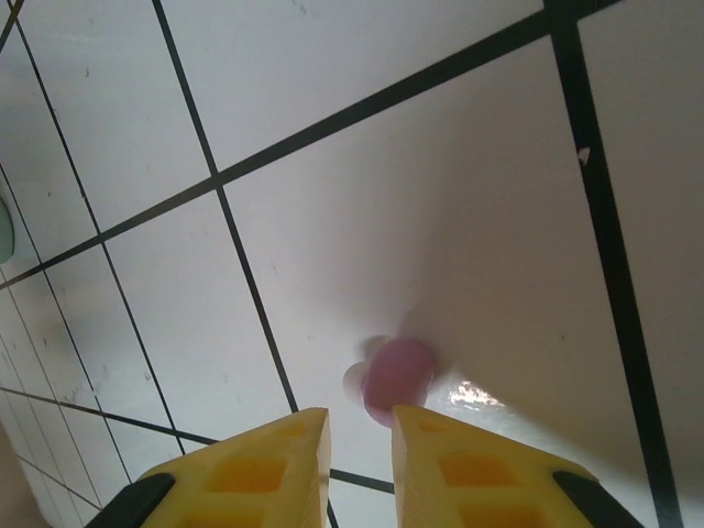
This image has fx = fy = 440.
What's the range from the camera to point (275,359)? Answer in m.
0.141 m.
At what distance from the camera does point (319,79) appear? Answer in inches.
3.9 in.
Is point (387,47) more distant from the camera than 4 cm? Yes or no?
Yes.
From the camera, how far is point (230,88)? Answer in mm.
117 mm.
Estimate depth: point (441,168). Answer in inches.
3.4 in.
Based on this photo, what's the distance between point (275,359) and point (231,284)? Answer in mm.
29 mm.
